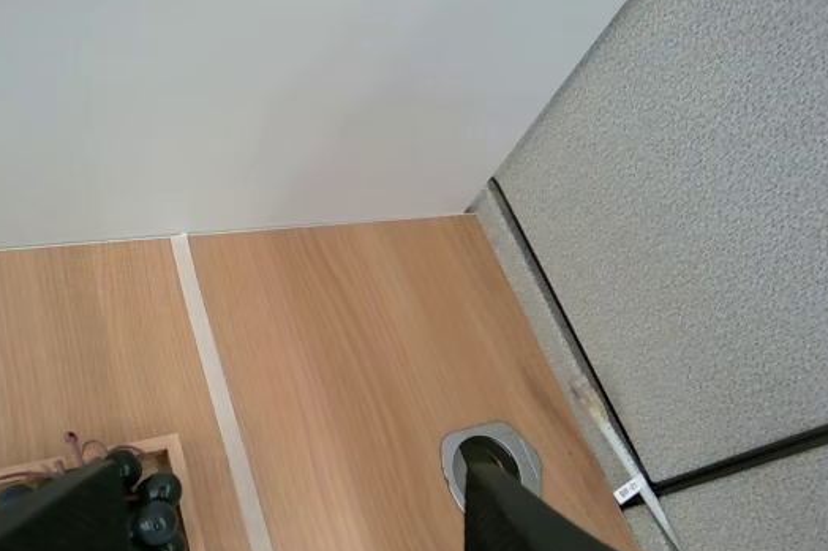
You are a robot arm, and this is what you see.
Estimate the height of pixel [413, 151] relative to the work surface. 81 millimetres
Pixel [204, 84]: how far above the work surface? 142 millimetres
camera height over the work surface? 382 millimetres
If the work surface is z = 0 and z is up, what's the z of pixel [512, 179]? 56 millimetres
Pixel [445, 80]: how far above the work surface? 149 millimetres
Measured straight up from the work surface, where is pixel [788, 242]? 208 millimetres
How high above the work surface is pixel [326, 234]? 0 millimetres
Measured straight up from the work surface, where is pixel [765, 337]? 166 millimetres
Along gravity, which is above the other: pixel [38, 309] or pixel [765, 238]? pixel [765, 238]
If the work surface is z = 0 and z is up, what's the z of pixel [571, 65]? 167 millimetres
